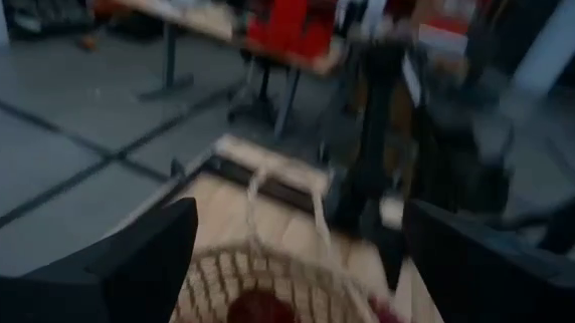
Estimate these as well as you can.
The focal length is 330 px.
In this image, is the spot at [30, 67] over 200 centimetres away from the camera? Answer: yes
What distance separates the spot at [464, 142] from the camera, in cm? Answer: Around 46.0 centimetres.
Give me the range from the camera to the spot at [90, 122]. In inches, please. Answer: Depth: 82.4 inches.
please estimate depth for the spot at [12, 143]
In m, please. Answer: Depth: 1.774 metres.
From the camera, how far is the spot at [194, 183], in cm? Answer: That's 76.2 centimetres.
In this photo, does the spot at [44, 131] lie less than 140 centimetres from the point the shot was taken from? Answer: no
